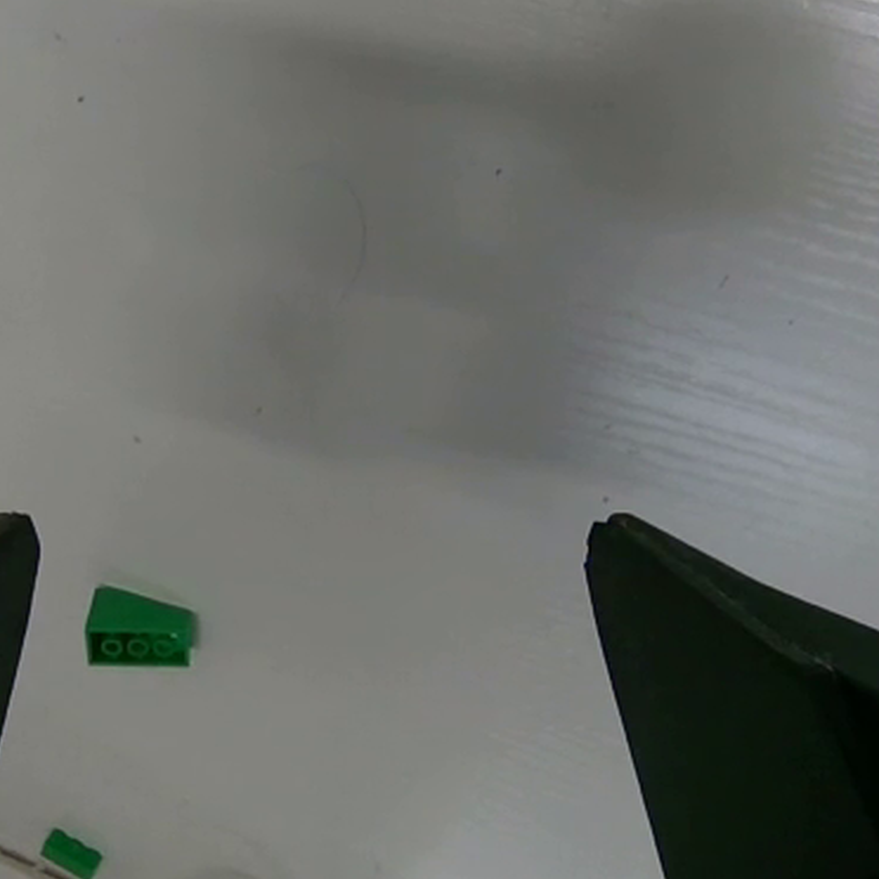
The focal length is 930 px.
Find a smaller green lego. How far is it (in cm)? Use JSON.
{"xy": [64, 849], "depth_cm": 37.6}
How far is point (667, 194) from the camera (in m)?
0.189
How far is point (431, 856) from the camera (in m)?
0.308
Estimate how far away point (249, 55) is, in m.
0.205
